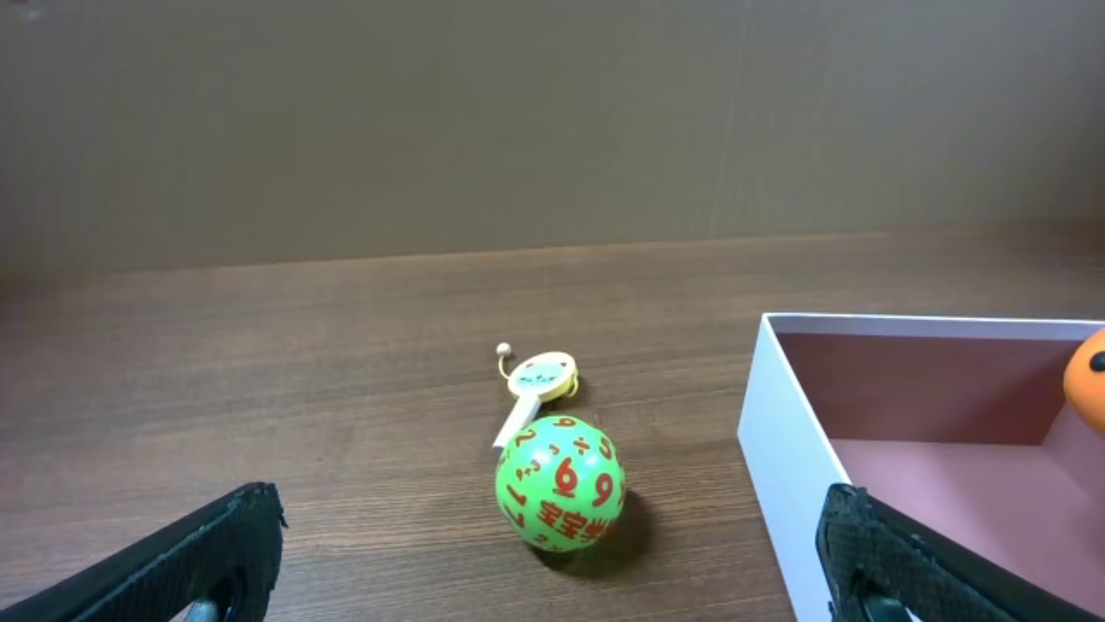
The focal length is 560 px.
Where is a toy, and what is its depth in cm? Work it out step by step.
Location: (558, 474)
Opposite edges: (514, 437), (607, 530)
Size in the image = sqrt((607 - 514)^2 + (530 - 437)^2) = 132 px
True size ≈ 6.3 cm
Depth = focal length * true size / size in the image = 560 * 6.3 / 132 = 26.7 cm
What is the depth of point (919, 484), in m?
0.32
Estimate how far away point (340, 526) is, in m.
0.30
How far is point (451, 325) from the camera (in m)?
0.49
